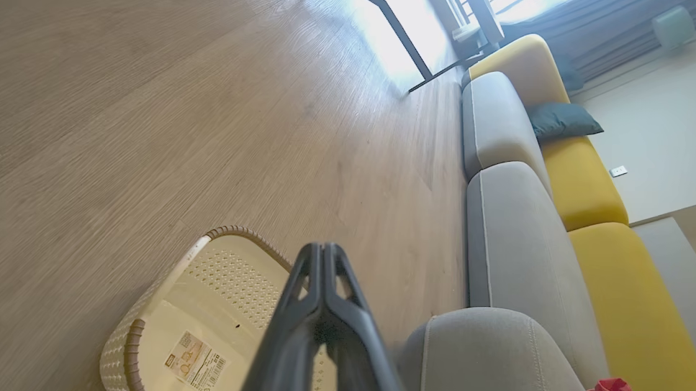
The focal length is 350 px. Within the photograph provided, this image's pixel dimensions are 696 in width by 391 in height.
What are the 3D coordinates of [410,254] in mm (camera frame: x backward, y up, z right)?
(-1117, -185, 195)

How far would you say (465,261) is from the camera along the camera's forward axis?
147.7 centimetres

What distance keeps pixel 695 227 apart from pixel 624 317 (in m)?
1.057

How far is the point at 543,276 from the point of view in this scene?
1178mm

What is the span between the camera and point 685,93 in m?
2.520

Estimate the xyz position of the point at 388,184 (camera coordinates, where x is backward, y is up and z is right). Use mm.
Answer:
(-1170, 38, 130)

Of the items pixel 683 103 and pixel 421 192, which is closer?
pixel 421 192

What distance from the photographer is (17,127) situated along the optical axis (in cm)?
41.3

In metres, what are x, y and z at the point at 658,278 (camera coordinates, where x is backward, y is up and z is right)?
(-1.560, -0.370, 1.381)

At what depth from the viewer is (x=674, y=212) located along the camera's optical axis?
1.977 metres

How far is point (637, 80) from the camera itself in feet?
9.526

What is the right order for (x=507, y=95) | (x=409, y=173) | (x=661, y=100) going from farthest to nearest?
1. (x=661, y=100)
2. (x=507, y=95)
3. (x=409, y=173)

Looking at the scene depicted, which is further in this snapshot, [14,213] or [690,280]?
[690,280]

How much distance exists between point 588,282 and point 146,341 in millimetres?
1855

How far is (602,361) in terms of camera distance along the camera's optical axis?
3.764 feet

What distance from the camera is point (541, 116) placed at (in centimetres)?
249.5

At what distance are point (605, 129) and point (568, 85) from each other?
0.495 metres

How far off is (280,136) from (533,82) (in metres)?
2.374

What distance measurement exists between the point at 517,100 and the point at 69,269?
94.74 inches

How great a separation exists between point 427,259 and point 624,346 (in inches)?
36.48

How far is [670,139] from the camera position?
2.324m

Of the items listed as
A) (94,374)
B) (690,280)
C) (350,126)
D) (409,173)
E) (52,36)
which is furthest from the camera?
(690,280)

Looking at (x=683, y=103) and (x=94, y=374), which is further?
(x=683, y=103)
